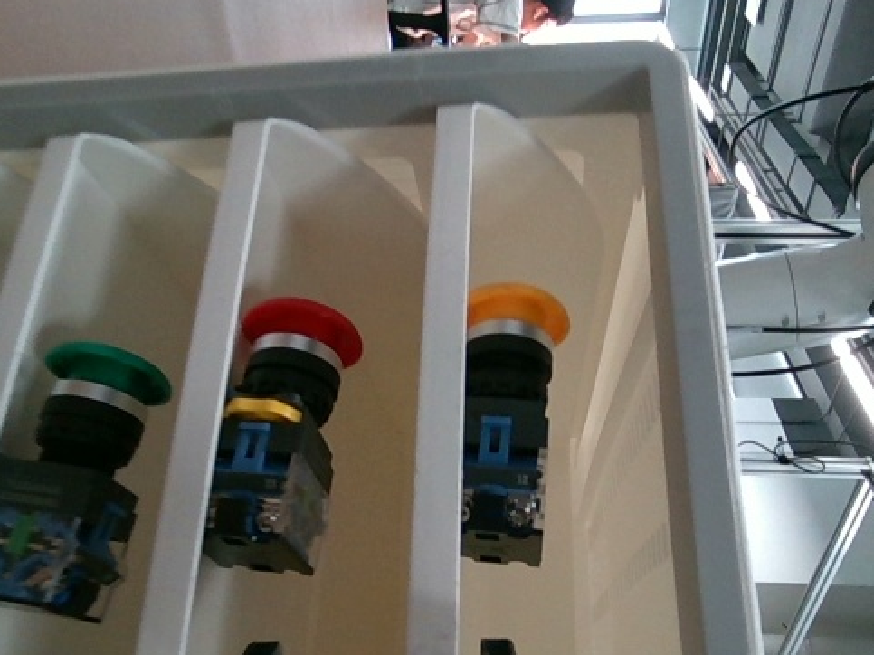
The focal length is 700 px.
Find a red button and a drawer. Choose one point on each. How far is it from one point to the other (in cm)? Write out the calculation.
Red button: pixel (301, 328), depth ≈ 21.5 cm
Drawer: pixel (639, 332), depth ≈ 20.4 cm
Difference in the image plane ≈ 10.0 cm
Depth difference = 21.5 − 20.4 = 1.1 cm
Distance = √(difference in the image plane² + depth difference²) = √(10.0² + 1.1²) = 10.1 cm
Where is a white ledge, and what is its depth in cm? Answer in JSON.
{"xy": [442, 514], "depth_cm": 17.0}
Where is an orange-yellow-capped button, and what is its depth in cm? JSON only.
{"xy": [516, 313], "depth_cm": 21.3}
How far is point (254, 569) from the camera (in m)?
0.206
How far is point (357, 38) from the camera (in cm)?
104.0
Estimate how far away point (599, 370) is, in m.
0.278
